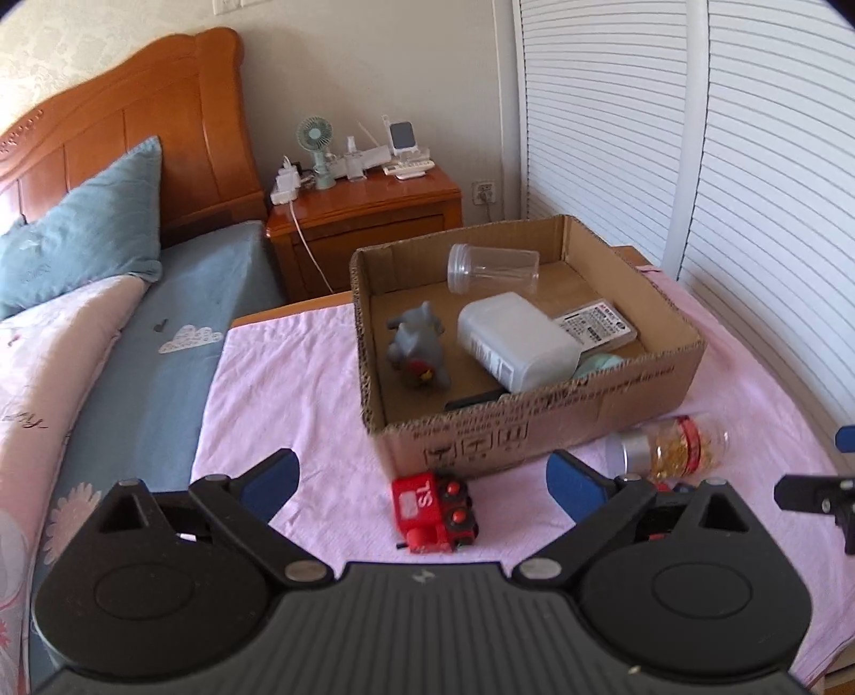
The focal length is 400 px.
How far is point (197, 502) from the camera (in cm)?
7.7
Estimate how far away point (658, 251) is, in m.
0.708
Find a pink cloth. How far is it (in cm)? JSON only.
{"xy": [286, 382], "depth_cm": 37.5}
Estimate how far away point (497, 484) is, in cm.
27.2
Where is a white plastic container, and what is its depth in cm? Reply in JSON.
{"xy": [514, 341], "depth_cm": 28.7}
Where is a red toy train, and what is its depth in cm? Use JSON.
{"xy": [434, 517], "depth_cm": 23.1}
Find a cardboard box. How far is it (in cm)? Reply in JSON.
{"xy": [417, 438], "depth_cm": 23.0}
